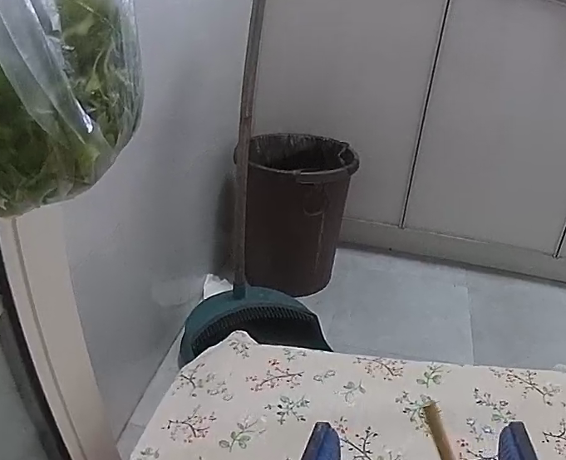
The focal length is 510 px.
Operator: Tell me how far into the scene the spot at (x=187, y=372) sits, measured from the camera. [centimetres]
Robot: Maybe 56.7 cm.
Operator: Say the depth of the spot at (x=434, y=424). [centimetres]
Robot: The camera is 24.3 cm from the spot at (x=434, y=424).
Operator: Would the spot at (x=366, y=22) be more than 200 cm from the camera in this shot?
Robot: no
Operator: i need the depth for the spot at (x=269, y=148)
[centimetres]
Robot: It's about 115.7 cm away.
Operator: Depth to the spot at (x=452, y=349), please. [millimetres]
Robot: It's roughly 980 mm from the lens.
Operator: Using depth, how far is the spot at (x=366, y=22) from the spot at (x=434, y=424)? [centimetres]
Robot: Straight line: 98.7 cm.
